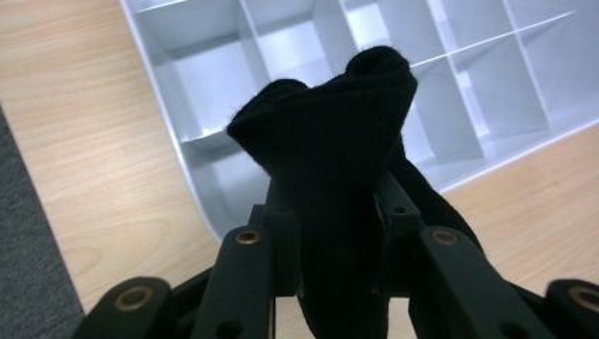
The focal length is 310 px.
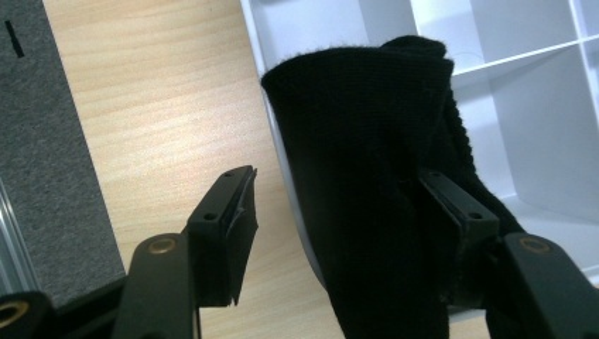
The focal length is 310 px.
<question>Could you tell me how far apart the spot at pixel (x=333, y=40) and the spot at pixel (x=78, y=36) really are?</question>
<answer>~13.9 cm</answer>
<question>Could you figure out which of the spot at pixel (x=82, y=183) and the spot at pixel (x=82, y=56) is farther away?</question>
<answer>the spot at pixel (x=82, y=183)</answer>
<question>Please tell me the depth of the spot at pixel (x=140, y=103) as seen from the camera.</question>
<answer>~16.7 cm</answer>
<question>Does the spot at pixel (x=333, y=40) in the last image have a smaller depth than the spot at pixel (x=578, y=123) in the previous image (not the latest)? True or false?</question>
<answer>true</answer>
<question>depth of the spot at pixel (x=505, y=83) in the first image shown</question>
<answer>~24.6 cm</answer>
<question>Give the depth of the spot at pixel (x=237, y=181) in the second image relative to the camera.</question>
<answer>~9.0 cm</answer>
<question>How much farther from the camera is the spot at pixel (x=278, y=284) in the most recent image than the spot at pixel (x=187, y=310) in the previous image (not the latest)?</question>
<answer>10.9 cm</answer>
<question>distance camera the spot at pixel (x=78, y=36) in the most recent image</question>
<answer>~16.5 cm</answer>
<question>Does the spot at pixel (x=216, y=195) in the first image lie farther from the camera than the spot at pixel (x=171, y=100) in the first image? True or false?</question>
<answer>true</answer>
